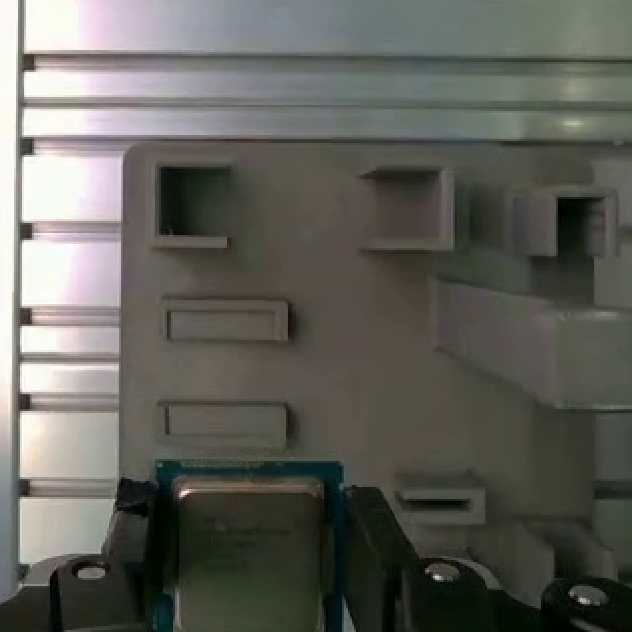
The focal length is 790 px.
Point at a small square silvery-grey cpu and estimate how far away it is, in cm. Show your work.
Position in the image: (251, 539)
Edge pixels: (178, 559), (325, 561)
Size in pixels = √((325 − 178)² + (561 − 559)²) = 147 px
True size ≈ 2.9 cm
Depth = focal length × true size / size in pixels = 790 × 2.9 / 147 = 15.6 cm
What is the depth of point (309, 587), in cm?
15.4
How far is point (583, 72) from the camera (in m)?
0.371
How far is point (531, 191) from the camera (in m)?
0.342
